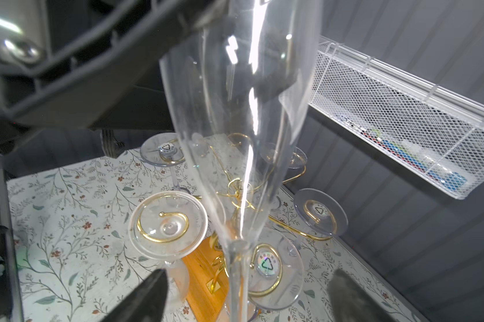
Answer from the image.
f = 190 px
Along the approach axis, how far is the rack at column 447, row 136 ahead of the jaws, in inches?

10.5 in

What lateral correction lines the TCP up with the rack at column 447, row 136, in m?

Right by 0.357 m

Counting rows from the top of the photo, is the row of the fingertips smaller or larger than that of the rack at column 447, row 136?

Larger

